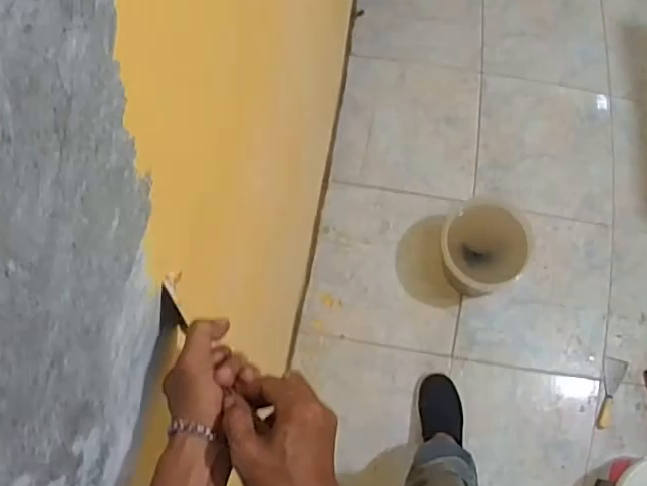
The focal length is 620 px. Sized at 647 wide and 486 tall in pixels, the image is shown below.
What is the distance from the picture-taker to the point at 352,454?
142.4 cm

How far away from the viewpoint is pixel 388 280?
1.56m

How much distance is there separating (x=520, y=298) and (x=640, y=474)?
547 mm

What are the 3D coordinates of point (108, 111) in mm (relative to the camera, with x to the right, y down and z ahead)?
(-141, -87, 384)

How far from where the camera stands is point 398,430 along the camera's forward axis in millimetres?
1436

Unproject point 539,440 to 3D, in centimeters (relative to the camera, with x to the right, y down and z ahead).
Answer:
(55.4, 48.5, 142.1)

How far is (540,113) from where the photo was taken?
169.5cm

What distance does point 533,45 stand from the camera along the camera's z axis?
5.697 ft

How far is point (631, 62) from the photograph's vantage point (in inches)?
68.88

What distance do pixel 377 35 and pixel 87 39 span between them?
1.57 metres

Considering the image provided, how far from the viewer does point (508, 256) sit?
1.41 m

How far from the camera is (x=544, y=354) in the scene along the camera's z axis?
1.49 metres

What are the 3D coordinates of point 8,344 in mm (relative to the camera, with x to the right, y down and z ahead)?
(-172, 58, 306)

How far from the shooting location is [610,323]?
149.8cm
